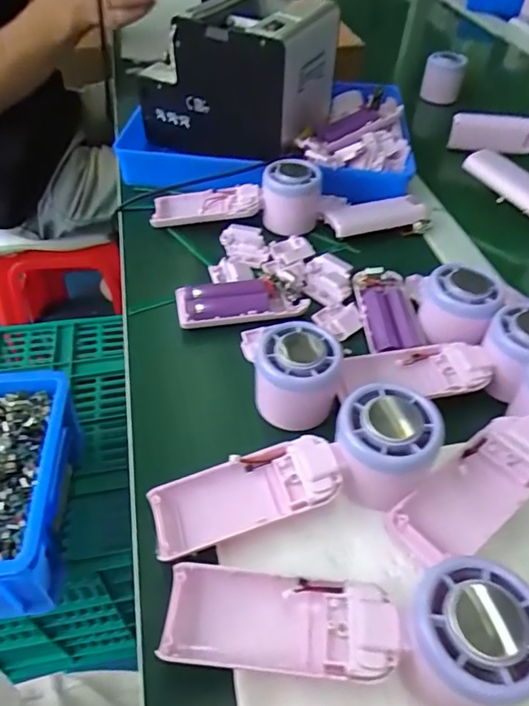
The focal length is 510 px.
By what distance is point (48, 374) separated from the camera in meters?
0.657

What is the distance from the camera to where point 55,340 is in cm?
87.9

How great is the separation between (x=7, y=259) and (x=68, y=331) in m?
0.213

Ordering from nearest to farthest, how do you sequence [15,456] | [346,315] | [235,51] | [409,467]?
[409,467] < [346,315] < [235,51] < [15,456]

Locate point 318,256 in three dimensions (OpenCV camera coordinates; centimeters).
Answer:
(5.0, -8.8, 46.6)

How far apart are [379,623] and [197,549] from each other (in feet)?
0.320

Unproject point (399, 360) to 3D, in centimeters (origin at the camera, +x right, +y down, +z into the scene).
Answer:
(9.8, 0.5, 37.1)

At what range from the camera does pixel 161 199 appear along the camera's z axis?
51.1 centimetres

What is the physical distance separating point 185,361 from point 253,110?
10.98 inches

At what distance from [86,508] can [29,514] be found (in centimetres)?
10.8

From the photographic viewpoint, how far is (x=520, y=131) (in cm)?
60.9

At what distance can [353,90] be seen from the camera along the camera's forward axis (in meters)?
0.635

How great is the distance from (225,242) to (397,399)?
25.6 centimetres

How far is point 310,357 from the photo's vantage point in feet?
1.067

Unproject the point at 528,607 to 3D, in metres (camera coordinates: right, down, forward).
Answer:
(0.112, 0.108, 0.217)

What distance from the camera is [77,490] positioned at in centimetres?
67.9

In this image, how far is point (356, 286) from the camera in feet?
1.435

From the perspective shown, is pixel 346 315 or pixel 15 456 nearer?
pixel 346 315

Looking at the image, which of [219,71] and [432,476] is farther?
[219,71]

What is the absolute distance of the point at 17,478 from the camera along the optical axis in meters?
0.578

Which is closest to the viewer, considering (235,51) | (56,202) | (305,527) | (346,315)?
(305,527)

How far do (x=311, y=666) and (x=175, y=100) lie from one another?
528mm

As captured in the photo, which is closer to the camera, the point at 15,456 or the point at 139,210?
the point at 139,210
